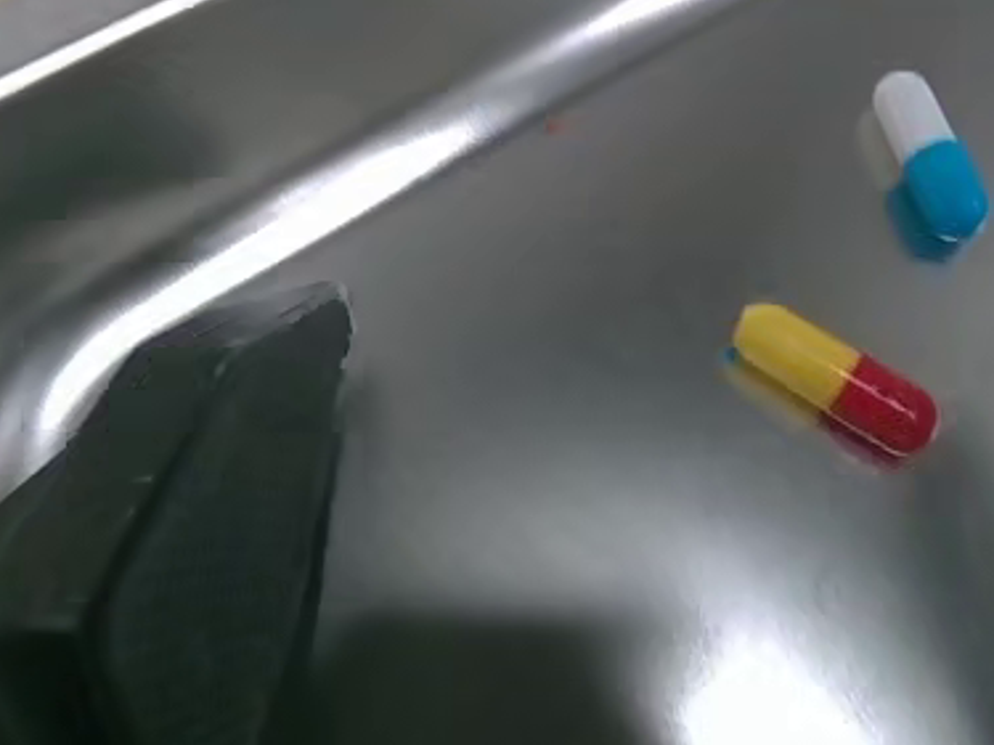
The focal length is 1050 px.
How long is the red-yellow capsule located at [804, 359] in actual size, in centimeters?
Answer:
2.3 cm
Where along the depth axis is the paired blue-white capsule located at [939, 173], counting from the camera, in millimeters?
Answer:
121 mm
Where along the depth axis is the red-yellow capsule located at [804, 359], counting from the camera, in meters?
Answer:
0.110 m
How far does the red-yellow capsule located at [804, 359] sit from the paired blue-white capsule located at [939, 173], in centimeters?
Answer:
2.9 cm
